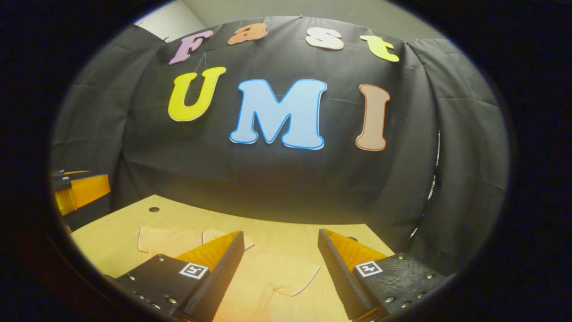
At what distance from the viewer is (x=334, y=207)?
582 millimetres

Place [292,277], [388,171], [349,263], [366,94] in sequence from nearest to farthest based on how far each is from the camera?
1. [349,263]
2. [292,277]
3. [366,94]
4. [388,171]

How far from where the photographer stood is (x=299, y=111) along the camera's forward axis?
0.518 metres

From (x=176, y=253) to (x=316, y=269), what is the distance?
0.402m

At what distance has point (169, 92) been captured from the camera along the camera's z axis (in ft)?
1.761

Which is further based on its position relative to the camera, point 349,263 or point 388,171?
point 388,171

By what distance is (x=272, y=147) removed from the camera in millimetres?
542

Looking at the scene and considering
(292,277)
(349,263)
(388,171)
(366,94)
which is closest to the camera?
(349,263)

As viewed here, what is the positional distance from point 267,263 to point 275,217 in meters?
0.262

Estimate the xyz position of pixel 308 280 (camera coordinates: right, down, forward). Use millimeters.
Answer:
(63, 346, 275)

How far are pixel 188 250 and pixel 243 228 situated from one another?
0.776 ft

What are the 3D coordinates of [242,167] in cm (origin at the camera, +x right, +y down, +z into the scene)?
(-16.1, 2.9, 55.5)

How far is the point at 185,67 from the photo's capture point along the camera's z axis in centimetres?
53.6

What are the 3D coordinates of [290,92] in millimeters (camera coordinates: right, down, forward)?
(20, -287, 512)

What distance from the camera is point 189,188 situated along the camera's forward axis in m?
0.569

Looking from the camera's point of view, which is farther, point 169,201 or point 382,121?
point 169,201

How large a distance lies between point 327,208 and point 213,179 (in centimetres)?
47.8

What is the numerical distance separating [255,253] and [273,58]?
817mm

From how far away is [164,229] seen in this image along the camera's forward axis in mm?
359

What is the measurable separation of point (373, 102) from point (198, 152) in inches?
29.13

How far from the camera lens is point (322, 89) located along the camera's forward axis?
0.504 metres

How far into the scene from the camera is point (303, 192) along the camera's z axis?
569 mm
